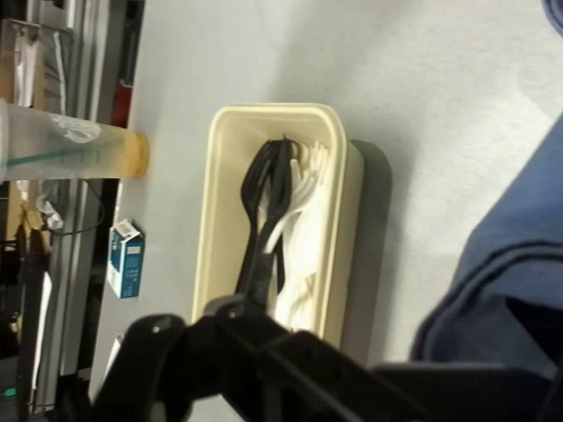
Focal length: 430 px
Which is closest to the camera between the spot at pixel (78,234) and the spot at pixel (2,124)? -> the spot at pixel (2,124)
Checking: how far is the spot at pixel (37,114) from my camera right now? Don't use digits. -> fifty-four centimetres
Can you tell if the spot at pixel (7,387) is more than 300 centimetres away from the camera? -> nope
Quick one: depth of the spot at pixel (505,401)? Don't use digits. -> eight centimetres
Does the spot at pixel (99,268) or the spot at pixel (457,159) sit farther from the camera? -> the spot at pixel (99,268)
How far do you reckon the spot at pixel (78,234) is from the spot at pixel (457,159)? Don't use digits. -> eighty-eight centimetres
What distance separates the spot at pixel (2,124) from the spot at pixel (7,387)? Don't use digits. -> two hundred nine centimetres
